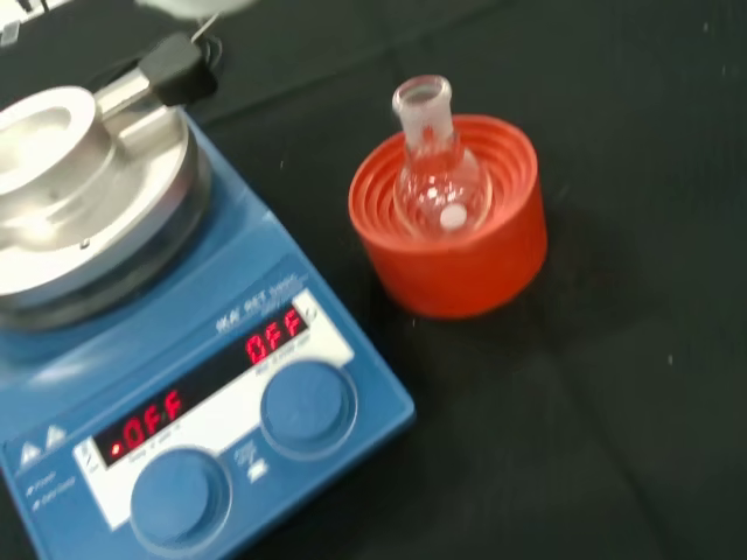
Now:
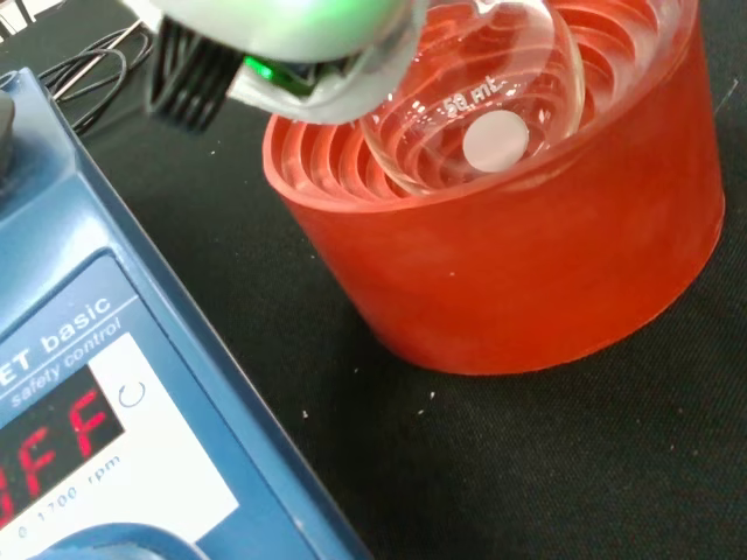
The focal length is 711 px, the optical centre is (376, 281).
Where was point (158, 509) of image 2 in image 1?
[325, 354]
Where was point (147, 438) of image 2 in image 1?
[319, 330]
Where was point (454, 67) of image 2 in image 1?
[440, 186]
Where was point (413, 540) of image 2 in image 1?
[404, 379]
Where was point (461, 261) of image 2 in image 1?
[435, 273]
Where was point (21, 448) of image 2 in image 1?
[267, 329]
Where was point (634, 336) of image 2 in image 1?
[500, 306]
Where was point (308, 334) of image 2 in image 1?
[353, 288]
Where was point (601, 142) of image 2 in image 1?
[492, 238]
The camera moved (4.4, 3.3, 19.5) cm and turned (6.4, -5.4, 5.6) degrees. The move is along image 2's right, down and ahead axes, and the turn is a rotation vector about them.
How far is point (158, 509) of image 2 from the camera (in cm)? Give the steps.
In image 1: (325, 354)
Lens distortion: small
Without the rotation = (325, 354) rotated by (-6.4, 5.4, -5.6) degrees = (403, 437)
Parallax in x = 403 - 158 = 245 px
Pixels from centre = 403 - 376 = 27 px
Depth = (focal length × move right - pixels from centre × move ahead) / parallax = (711 × 4.4 - 27 × 19.5) / 245 = (3128.4 - 526.5) / 245 = 2601.9 / 245 = 10.6 cm
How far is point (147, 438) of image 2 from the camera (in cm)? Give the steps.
In image 1: (319, 330)
Lens distortion: small
Without the rotation = (319, 330) rotated by (-6.4, 5.4, -5.6) degrees = (395, 413)
Parallax in x = 395 - 147 = 248 px
Pixels from centre = 395 - 376 = 19 px
Depth = (focal length × move right - pixels from centre × move ahead) / parallax = (711 × 4.4 - 19 × 19.5) / 248 = (3128.4 - 370.5) / 248 = 2757.9 / 248 = 11.1 cm
